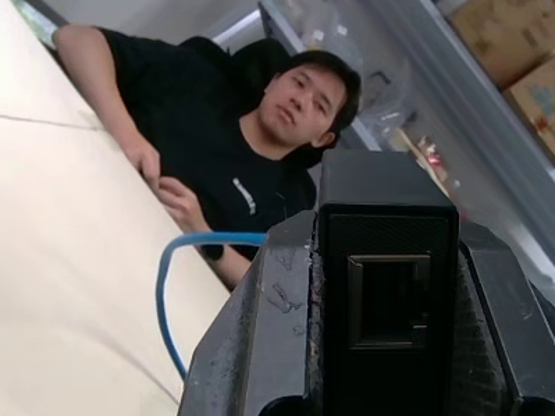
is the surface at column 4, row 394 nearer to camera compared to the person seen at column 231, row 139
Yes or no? yes
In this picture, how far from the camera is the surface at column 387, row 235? 7.6 cm
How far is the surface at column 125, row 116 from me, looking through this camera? 92.8 cm
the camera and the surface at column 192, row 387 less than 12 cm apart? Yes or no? yes
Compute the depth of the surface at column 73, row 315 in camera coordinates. 29.7 cm
